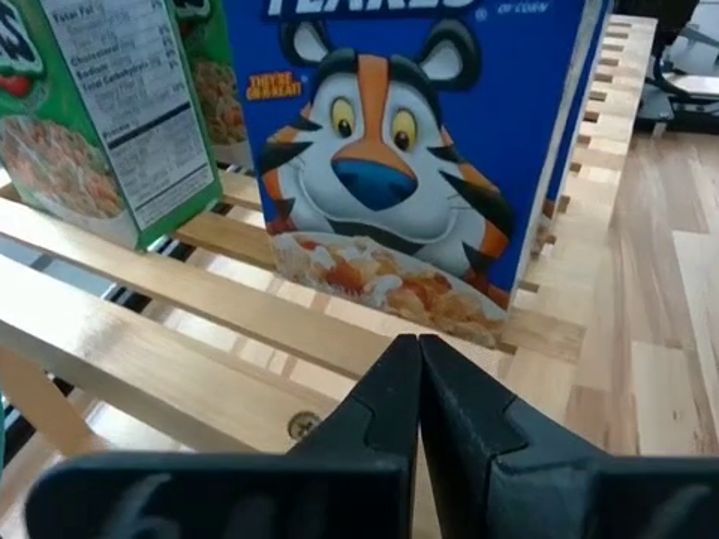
Comparing the blue boxes at (405, 135) with the point at (196, 291), the nearer to the camera is the blue boxes at (405, 135).
Between the point at (704, 102) and the point at (572, 319), the one that lies farther from the camera is the point at (704, 102).
Relative to the camera, the point at (255, 131) sits at a depth of 12.1cm.
